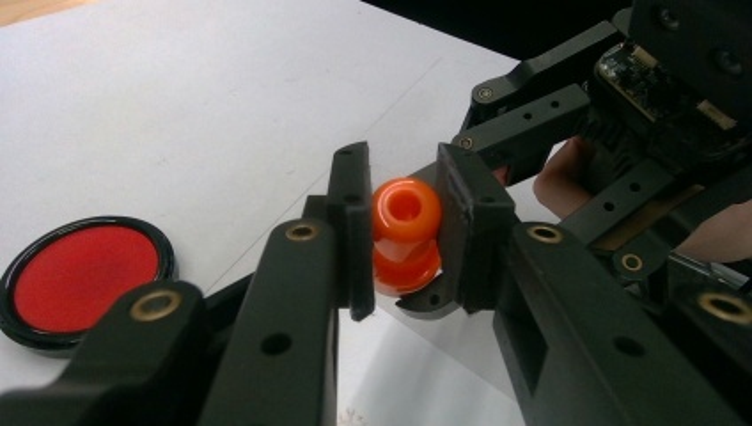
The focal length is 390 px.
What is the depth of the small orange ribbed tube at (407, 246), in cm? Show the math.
Real size ≈ 3.1 cm
Opposite edges: (407, 178), (407, 291)
Apparent size = 291 - 178 = 113 px
Distance from the camera = focal length × real size / apparent size = 390 × 3.1 / 113 = 10.7 cm
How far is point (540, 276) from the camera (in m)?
0.07
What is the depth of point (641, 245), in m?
0.11
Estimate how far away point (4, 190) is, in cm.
20.9
